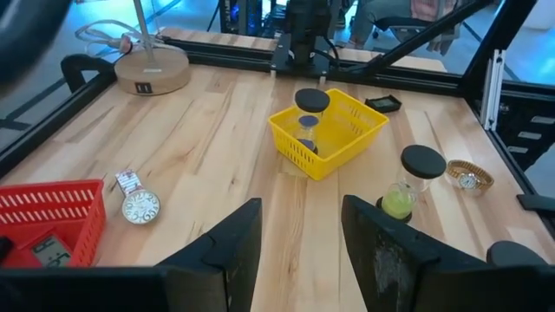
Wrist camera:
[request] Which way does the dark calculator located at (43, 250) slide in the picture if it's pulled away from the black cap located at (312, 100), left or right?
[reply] left
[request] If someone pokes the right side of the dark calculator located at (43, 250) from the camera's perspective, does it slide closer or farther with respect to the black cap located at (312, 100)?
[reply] farther
